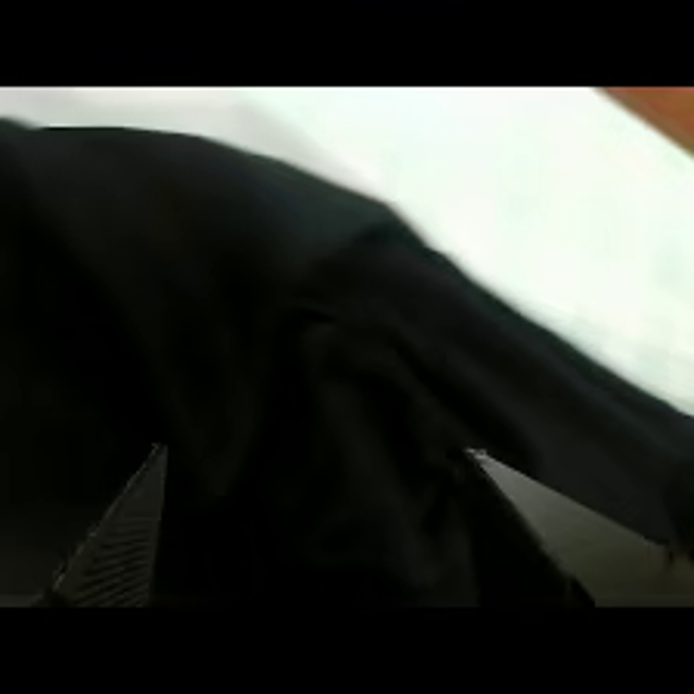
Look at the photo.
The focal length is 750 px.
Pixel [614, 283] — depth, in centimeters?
Roughly 47.0 cm from the viewpoint.
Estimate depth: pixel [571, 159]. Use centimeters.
Depth: 42.8 cm.
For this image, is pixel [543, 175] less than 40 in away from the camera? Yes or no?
Yes.
